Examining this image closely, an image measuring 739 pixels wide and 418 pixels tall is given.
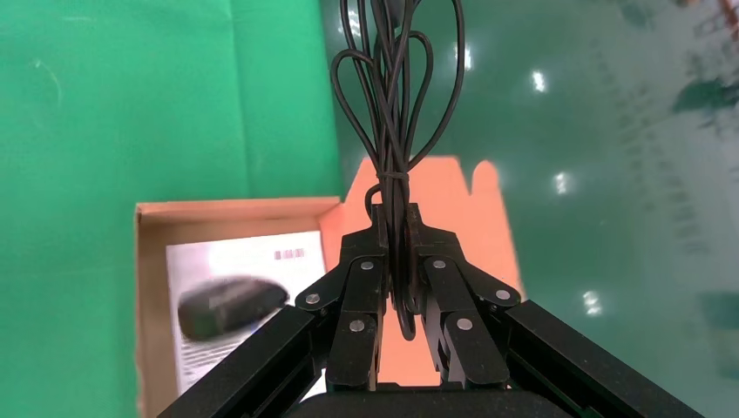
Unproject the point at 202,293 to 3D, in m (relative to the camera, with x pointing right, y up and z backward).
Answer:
(-0.151, -0.072, -0.337)

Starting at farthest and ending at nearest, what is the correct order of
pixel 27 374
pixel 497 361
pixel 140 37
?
1. pixel 140 37
2. pixel 27 374
3. pixel 497 361

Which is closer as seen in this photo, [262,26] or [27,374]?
[27,374]

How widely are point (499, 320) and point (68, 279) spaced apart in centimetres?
33.1

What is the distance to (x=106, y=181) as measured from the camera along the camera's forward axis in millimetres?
320

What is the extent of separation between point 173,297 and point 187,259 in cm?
3.4

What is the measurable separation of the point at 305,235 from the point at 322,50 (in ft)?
0.771

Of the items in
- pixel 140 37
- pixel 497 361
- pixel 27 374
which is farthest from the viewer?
pixel 140 37

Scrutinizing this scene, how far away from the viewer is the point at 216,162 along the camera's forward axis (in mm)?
373

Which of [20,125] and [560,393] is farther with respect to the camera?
[20,125]

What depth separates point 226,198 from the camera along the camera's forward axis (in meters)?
0.369

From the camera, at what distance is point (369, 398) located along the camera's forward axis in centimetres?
6.7

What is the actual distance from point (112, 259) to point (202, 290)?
0.075m

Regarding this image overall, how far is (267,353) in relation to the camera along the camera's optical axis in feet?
0.272

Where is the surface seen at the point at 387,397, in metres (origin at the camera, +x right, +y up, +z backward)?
(0.003, -0.033, -0.068)

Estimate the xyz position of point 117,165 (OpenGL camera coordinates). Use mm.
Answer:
(-221, 41, -327)

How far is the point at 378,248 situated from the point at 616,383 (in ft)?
0.236

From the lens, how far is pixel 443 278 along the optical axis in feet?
0.349

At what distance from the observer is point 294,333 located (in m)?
0.089

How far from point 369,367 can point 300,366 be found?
2.3 cm

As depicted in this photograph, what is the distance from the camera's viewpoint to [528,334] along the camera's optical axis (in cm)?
8.9

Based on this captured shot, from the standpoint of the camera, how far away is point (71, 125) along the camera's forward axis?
1.034ft
